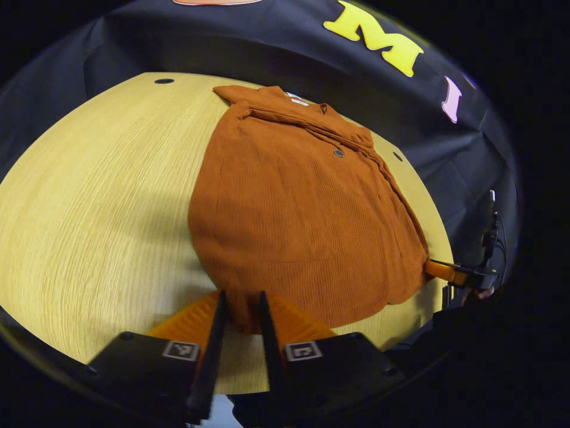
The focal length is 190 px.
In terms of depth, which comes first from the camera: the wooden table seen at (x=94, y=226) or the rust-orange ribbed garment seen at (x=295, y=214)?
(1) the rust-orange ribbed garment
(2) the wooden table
(2) the wooden table
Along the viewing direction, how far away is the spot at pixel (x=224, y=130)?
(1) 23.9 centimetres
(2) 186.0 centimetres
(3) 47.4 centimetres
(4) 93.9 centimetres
(1) 23.9 centimetres
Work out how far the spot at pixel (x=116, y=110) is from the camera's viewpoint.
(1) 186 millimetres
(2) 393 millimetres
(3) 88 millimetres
(1) 186 millimetres
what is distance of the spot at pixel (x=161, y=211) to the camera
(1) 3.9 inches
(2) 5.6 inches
(2) 5.6 inches
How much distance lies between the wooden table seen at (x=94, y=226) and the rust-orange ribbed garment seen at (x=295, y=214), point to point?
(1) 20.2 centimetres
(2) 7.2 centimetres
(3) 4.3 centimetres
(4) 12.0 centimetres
(1) 20.2 centimetres
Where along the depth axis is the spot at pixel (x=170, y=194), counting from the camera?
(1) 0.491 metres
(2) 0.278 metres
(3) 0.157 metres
(3) 0.157 metres
